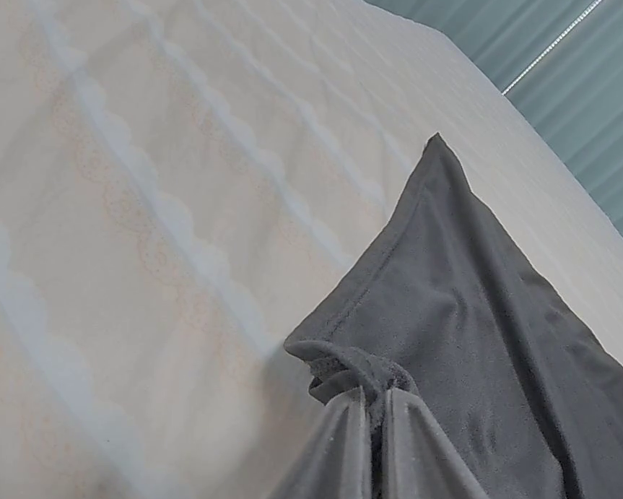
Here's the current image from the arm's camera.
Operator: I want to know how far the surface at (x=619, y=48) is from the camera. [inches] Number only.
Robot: 40.4
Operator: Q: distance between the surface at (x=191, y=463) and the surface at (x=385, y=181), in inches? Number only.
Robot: 9.5
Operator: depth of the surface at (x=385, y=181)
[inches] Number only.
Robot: 11.8
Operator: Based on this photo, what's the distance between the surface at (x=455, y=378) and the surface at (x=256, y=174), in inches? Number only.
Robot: 6.6
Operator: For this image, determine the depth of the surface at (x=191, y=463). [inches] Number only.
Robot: 5.0
